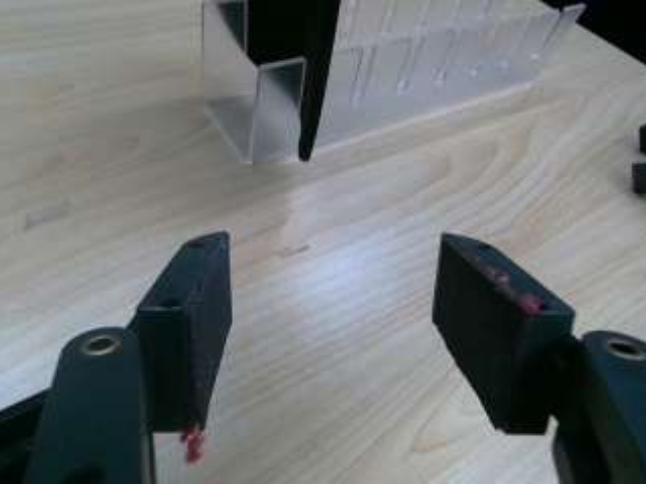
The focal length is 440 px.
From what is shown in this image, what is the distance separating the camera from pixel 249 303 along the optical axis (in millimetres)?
208

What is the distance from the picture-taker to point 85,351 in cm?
6.2

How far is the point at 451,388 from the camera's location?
207mm

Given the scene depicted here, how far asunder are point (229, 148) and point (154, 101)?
0.207ft

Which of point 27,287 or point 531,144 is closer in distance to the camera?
point 27,287

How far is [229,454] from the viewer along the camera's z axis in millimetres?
168

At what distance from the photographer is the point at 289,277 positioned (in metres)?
0.223

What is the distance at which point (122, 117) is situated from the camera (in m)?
0.264

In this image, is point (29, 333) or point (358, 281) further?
point (358, 281)

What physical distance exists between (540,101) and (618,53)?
18.1 centimetres

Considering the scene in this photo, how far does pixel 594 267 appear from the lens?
0.277 m

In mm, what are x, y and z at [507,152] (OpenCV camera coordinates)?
(136, -66, 331)

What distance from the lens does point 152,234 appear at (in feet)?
0.718

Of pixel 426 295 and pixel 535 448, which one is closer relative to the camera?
pixel 535 448

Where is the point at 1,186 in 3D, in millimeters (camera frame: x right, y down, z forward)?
(-168, -29, 215)

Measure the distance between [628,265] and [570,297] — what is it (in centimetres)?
6.0

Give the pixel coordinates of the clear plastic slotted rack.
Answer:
(390, 77)
